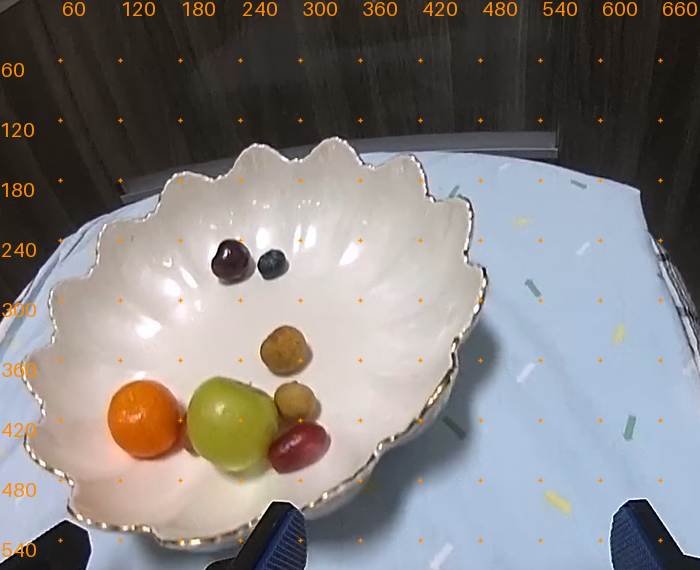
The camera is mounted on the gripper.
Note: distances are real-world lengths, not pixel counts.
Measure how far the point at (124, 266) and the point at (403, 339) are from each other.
Around 218 mm, point to point.

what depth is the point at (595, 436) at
Looks like 237 mm.

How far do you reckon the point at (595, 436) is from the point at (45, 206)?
That's roughly 819 mm.

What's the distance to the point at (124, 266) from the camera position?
That's 367 mm.

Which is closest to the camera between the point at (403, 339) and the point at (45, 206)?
I'd say the point at (403, 339).

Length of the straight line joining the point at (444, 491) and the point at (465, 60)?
I'd say 445 mm.

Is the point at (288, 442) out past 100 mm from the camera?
yes

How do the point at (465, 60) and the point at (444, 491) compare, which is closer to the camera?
The point at (444, 491) is in front.

